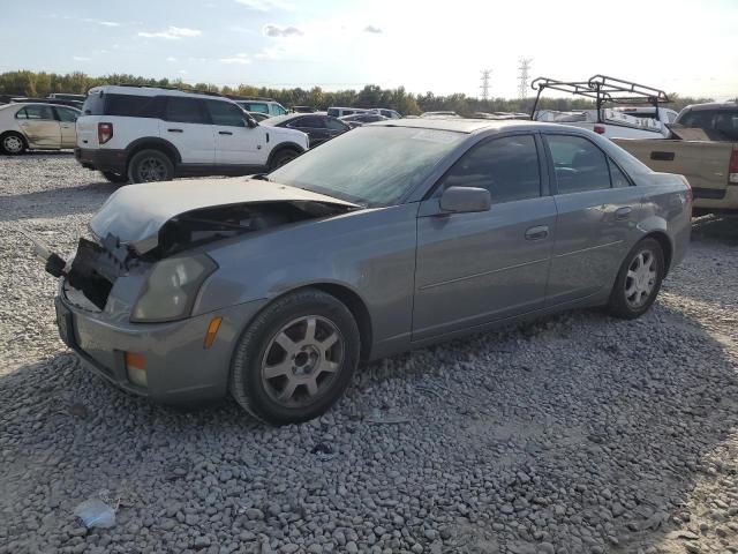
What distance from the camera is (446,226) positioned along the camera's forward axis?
364 cm

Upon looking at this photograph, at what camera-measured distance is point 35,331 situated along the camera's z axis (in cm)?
437

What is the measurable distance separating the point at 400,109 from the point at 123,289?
56.3 metres

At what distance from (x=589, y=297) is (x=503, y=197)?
1.23 meters

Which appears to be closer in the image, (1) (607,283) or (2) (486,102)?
(1) (607,283)

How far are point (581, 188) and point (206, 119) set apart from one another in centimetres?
890

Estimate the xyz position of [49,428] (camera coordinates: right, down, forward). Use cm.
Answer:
(-163, 77, 318)

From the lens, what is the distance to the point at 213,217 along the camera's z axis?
3.25m

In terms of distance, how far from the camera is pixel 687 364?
432cm

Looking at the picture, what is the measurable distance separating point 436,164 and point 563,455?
178 cm

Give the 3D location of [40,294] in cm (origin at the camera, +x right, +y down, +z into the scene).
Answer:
(-270, 15, 513)

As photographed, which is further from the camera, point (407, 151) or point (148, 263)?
point (407, 151)

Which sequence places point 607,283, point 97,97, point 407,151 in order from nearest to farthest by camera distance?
point 407,151
point 607,283
point 97,97

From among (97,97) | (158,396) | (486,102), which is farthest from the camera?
(486,102)

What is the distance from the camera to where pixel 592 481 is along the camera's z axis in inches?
116

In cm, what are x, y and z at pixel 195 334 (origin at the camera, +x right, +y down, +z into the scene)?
(-81, 27, 290)

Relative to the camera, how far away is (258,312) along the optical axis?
3.01m

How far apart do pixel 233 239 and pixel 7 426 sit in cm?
150

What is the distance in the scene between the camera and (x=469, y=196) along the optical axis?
3500 mm

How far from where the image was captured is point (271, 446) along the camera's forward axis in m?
3.10

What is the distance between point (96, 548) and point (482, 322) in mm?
2499

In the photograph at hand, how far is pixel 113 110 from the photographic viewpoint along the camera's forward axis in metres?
10.8
